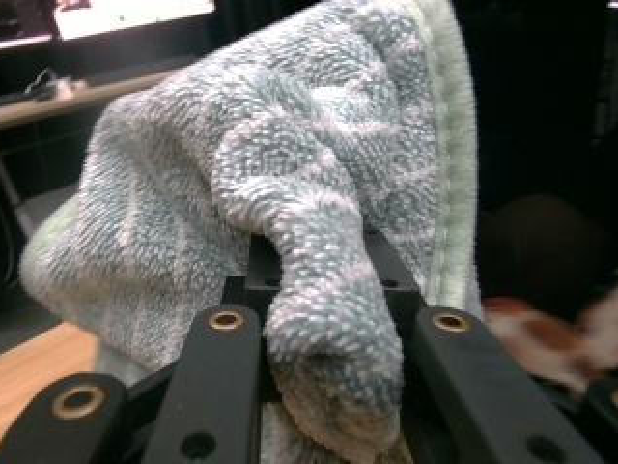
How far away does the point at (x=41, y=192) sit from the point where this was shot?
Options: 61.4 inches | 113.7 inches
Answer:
61.4 inches
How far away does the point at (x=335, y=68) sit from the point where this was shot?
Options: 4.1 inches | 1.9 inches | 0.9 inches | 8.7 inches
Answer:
4.1 inches
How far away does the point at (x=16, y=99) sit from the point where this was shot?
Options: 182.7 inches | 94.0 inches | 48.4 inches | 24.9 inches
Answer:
48.4 inches
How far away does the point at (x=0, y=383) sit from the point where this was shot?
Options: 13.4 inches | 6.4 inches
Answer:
13.4 inches
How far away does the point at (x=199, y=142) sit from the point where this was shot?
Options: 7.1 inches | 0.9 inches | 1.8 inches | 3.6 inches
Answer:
3.6 inches
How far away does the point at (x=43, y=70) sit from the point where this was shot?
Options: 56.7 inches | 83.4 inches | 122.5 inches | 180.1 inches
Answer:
56.7 inches
